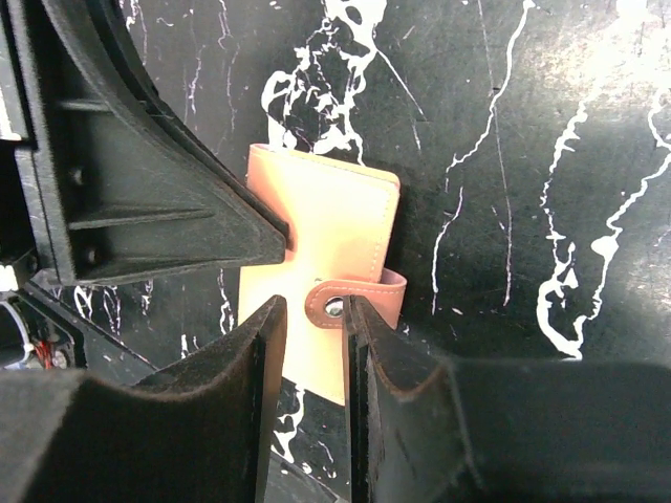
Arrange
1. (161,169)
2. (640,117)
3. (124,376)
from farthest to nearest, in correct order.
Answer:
(124,376)
(161,169)
(640,117)

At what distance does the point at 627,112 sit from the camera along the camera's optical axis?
12.3 cm

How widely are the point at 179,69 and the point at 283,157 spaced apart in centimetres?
9.8

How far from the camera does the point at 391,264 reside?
17.9cm

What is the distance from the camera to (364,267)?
16.7cm

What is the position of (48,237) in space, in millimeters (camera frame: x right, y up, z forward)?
(-97, 6, 138)

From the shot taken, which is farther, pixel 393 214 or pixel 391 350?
pixel 393 214

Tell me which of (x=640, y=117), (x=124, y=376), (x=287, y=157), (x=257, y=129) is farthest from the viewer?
(x=124, y=376)

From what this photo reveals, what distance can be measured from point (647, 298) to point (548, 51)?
85 mm

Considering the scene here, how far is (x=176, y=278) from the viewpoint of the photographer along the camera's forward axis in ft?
0.876

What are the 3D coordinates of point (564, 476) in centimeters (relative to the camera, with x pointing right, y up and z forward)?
(1.6, -1.6, 2.9)

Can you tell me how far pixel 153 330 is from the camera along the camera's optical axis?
0.977 ft

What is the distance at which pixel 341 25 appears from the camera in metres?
0.166

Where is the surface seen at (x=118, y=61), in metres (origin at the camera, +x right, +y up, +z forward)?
(-0.078, 0.070, 0.147)

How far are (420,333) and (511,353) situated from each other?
37 millimetres

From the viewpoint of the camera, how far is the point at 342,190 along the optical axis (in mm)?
162

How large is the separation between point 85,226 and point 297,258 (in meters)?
0.082

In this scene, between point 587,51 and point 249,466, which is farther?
point 587,51

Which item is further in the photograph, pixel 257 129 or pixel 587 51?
pixel 257 129

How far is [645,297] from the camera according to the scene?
0.132 m

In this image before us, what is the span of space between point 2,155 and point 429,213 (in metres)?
0.147

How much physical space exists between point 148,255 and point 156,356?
0.171m

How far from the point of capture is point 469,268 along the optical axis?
16.1 centimetres
